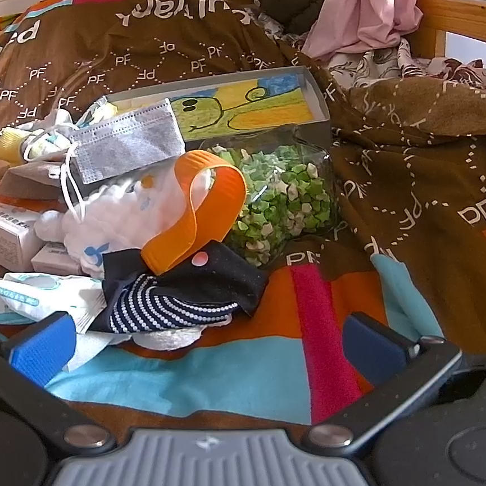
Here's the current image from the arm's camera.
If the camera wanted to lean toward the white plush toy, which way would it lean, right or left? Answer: left
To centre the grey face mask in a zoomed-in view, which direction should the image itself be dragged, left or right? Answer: right
